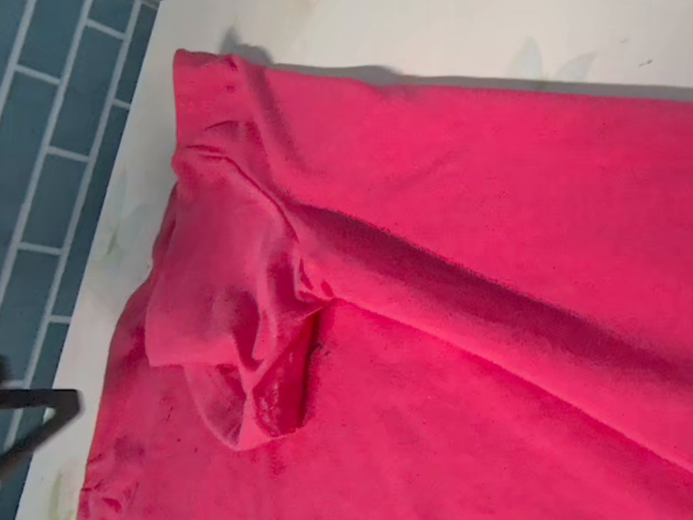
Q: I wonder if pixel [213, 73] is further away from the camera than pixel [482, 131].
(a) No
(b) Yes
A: b
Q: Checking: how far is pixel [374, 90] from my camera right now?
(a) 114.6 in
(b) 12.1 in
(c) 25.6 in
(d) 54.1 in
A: b
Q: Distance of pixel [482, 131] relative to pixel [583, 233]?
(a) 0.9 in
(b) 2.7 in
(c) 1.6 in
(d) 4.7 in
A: b
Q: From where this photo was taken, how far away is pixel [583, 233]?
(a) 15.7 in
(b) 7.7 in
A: b
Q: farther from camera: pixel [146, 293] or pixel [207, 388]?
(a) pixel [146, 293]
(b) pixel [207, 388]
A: a
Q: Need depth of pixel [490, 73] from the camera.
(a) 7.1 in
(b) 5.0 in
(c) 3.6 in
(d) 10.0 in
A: d
